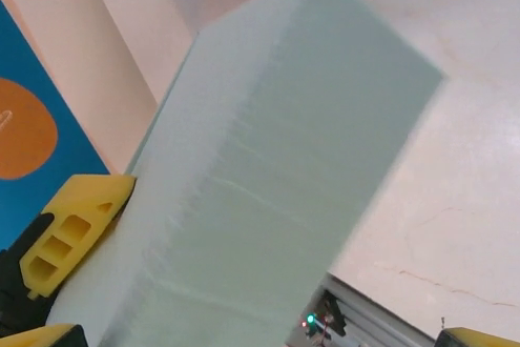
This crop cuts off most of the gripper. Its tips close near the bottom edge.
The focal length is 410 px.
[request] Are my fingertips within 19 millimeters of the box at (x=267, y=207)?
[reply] no
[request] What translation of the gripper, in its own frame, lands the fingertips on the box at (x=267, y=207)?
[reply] right: 1 millimeter, then up: 31 millimeters, then forward: 8 millimeters
